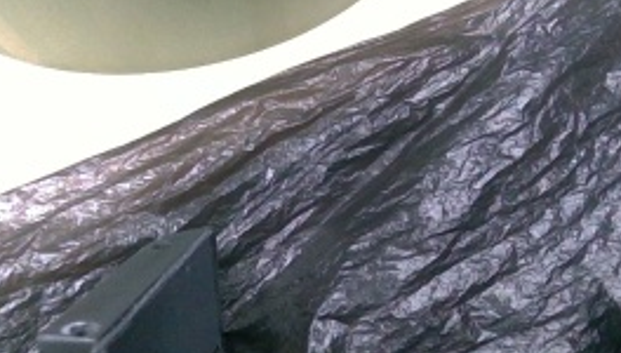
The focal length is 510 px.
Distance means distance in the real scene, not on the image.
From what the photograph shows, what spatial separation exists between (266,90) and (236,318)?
0.078 m

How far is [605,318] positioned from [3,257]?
136 millimetres

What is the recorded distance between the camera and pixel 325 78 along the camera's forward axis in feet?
0.534

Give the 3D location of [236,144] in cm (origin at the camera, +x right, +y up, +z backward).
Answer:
(-2.0, 0.8, -14.6)

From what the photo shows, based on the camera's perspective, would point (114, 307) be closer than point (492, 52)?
Yes

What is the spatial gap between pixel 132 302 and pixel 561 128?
12.5 centimetres

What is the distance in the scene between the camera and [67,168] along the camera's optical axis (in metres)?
0.151

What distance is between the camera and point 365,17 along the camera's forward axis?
176 mm

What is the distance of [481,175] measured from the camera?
0.132 m

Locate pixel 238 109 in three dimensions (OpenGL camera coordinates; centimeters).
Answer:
(-2.1, 1.9, -15.7)

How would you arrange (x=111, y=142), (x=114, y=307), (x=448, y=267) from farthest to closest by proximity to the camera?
(x=111, y=142), (x=448, y=267), (x=114, y=307)

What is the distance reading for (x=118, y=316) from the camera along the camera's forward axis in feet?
0.221

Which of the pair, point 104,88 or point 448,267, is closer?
point 448,267

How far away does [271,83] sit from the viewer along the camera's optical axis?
0.543ft

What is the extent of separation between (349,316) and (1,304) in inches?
2.96

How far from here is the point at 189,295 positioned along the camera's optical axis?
0.279 feet

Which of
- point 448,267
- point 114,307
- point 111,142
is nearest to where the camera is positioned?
point 114,307

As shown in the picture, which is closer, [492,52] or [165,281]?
[165,281]

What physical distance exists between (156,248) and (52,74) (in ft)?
0.370

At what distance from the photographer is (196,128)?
0.504ft

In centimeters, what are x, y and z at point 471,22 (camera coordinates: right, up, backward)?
(5.4, 5.1, -16.9)

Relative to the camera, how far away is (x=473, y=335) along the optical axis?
10.1 cm

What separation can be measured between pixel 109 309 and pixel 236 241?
5.8cm
